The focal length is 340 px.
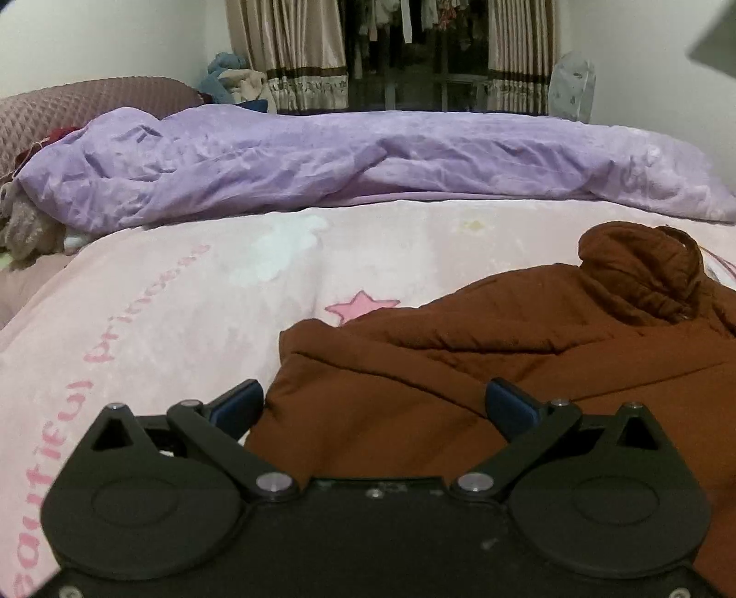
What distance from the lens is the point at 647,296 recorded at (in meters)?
0.192

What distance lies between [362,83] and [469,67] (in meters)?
1.016

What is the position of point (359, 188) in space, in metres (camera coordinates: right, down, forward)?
(-0.025, -0.158, 0.464)

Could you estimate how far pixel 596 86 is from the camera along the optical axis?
1684mm

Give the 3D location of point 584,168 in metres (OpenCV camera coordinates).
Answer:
(0.334, -0.214, 0.453)

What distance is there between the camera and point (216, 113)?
121.1cm

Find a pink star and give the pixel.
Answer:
(361, 304)

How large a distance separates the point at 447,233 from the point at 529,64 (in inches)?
96.98

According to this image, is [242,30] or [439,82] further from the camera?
[439,82]

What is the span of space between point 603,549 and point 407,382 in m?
0.122

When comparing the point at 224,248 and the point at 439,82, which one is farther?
the point at 439,82

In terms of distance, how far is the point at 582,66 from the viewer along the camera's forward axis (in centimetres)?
167.0

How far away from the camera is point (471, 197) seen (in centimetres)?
45.9

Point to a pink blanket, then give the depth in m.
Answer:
(184, 299), 0.276 m

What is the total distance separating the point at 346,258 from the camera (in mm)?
321

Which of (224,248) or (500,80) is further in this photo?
(500,80)

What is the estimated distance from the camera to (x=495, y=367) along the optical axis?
0.548ft

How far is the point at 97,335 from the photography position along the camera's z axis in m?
0.234

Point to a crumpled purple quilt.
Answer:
(368, 161)

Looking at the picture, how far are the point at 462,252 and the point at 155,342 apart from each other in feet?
0.925

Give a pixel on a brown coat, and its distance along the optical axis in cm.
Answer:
[483, 368], 16.7 cm
